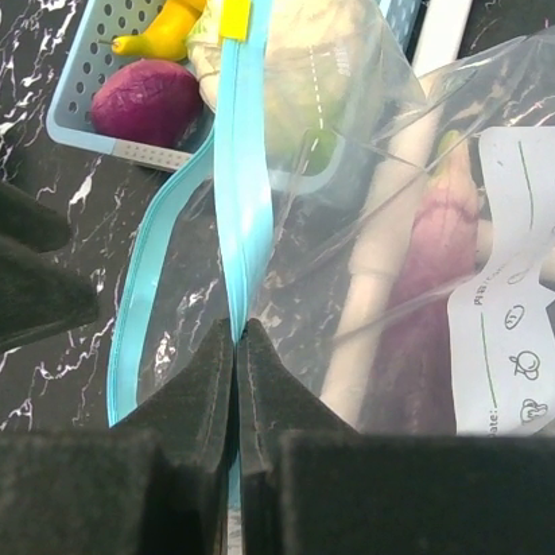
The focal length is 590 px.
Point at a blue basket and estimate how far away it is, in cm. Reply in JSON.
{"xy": [125, 3], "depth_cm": 42.0}
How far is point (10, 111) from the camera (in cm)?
53.5
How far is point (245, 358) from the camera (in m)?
0.11
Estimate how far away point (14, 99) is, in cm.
53.6
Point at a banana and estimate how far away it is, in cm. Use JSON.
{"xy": [160, 43], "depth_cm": 42.6}
